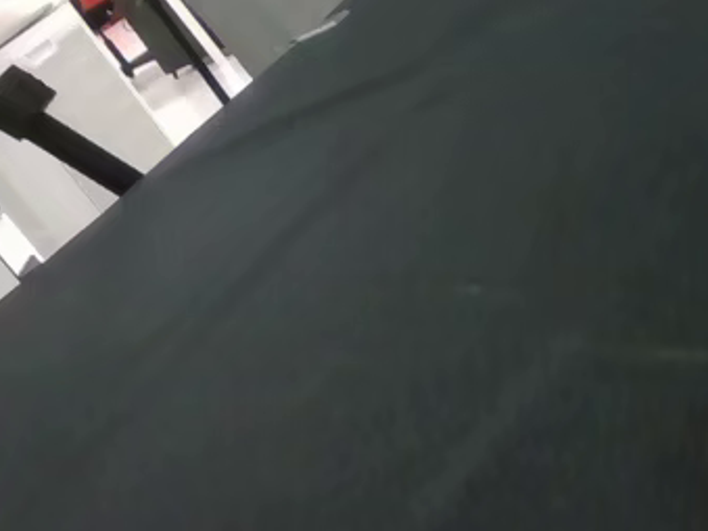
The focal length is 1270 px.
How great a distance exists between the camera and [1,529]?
15.42 inches

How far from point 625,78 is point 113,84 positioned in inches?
98.73

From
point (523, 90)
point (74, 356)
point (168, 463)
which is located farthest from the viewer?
point (74, 356)

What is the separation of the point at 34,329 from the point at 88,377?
123 mm

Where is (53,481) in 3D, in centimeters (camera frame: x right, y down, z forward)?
(-9.1, 6.6, 40.1)

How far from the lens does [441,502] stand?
25.4cm

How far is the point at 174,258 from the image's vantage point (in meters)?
0.543

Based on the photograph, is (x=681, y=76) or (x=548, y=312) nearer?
(x=548, y=312)

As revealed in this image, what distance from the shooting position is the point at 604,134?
0.367 meters

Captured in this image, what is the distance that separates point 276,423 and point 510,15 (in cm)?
28.4

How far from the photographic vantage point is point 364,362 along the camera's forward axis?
33.3 centimetres

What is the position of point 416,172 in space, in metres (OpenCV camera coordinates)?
(0.022, -0.033, 0.446)

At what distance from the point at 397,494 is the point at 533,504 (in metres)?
0.041

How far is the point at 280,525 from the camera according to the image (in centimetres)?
28.6

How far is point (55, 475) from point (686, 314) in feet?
0.735

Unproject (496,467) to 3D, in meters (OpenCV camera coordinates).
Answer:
(0.028, 0.040, 0.252)

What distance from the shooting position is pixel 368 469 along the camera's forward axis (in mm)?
284

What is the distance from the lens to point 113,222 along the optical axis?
0.682 metres

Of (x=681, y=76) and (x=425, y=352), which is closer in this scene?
(x=425, y=352)

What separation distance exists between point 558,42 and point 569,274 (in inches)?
7.68

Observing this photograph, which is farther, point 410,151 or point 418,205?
point 410,151

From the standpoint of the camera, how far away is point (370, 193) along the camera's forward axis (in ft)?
1.502

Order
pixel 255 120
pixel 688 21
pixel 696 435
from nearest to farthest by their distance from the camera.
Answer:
pixel 696 435 < pixel 688 21 < pixel 255 120
